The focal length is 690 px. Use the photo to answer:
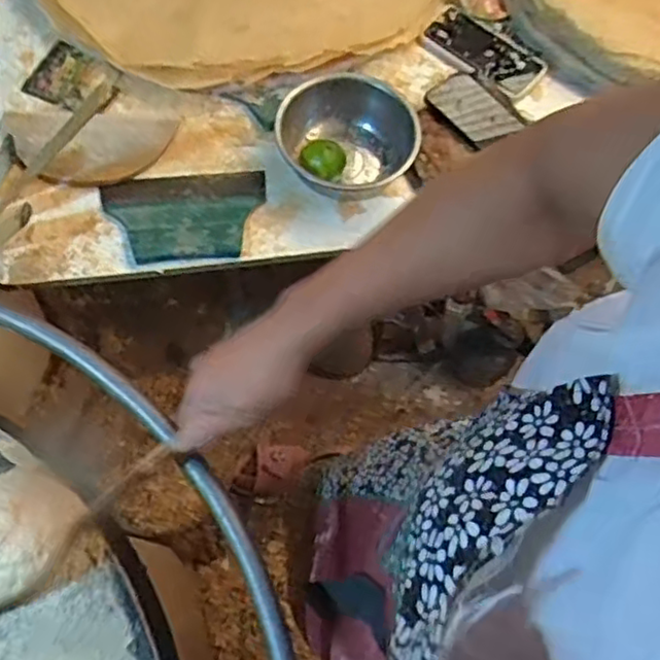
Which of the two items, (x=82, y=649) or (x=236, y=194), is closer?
(x=82, y=649)

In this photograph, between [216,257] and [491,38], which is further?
[491,38]

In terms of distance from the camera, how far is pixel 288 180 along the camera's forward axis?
2.780ft

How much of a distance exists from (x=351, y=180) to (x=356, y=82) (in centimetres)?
11.6

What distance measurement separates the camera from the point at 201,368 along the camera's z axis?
0.526 metres

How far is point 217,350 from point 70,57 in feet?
1.901

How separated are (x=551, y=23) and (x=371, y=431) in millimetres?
815

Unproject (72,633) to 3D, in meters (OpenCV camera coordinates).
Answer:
(-0.181, 0.213, 0.469)

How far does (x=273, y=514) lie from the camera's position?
1331mm

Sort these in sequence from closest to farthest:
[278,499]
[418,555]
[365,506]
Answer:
[418,555] < [365,506] < [278,499]

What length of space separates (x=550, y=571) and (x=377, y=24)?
3.121 ft

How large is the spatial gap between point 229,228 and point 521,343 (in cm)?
73.3

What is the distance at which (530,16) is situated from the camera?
0.948 m

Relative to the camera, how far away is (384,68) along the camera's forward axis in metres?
0.929

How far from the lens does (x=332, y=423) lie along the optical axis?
1.414 meters

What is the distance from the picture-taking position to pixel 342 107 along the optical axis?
2.818ft

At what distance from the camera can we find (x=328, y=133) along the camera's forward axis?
2.867 ft

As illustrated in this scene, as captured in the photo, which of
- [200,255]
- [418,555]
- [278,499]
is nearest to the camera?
[418,555]

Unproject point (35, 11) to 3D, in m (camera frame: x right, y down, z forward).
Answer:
(-0.404, -0.436, 0.921)

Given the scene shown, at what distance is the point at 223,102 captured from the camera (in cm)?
87.8

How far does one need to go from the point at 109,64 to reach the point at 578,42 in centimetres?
60.7

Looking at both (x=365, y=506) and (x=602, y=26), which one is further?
(x=602, y=26)

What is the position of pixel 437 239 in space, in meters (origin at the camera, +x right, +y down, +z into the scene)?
(0.071, -0.061, 0.472)
